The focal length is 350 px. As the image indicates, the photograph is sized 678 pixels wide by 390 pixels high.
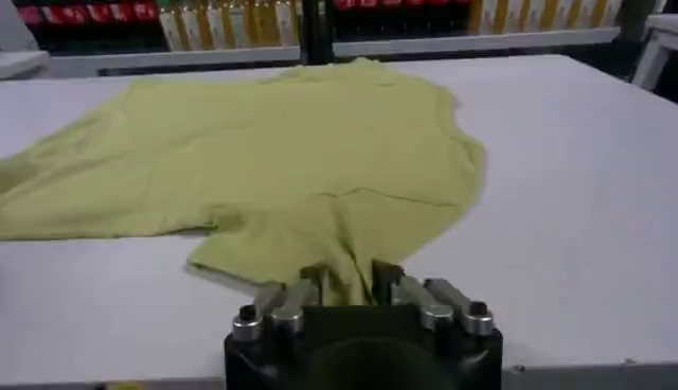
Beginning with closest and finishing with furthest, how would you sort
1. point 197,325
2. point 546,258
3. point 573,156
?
1. point 197,325
2. point 546,258
3. point 573,156

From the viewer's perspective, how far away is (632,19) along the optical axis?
1.06 metres

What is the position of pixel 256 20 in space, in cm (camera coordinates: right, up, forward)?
(-26.3, 55.0, 106.0)

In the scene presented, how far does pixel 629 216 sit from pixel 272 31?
107.1 centimetres

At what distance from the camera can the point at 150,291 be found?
0.22m

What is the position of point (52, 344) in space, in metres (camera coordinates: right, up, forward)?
(-0.162, -0.080, 0.194)

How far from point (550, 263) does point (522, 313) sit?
4.9cm

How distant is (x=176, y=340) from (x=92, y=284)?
0.08 meters

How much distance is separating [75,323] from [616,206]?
379mm

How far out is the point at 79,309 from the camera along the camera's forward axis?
0.693 ft

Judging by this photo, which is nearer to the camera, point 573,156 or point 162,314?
point 162,314

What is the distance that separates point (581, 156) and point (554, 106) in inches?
4.60

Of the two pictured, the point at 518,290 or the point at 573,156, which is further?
the point at 573,156

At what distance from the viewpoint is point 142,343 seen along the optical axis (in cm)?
19.3

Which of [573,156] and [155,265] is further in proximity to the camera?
[573,156]

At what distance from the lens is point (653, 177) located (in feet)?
0.97

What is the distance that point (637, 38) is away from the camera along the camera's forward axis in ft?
3.49

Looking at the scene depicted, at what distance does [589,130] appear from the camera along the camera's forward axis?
36.4cm

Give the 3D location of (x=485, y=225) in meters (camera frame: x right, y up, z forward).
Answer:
(0.106, -0.017, 0.261)

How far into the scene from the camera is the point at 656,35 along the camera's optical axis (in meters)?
0.94

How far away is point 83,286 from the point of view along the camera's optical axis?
8.88 inches

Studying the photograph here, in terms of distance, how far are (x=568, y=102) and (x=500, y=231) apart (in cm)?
27.5

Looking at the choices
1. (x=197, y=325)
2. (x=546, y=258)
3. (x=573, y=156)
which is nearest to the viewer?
(x=197, y=325)
